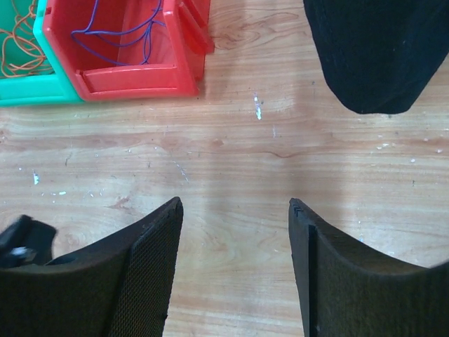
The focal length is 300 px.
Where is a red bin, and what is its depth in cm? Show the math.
Location: (169, 75)
Edge pixels: (54, 50), (212, 50)
Apparent size = 212 - 54 = 158 px
Physical size ≈ 13.5 cm
Distance = focal length × physical size / apparent size = 300 × 13.5 / 158 = 25.6 cm
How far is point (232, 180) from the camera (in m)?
0.260
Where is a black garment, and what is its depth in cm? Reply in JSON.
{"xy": [384, 40], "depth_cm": 9.0}
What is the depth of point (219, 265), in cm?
25.0
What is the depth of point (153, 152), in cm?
28.7
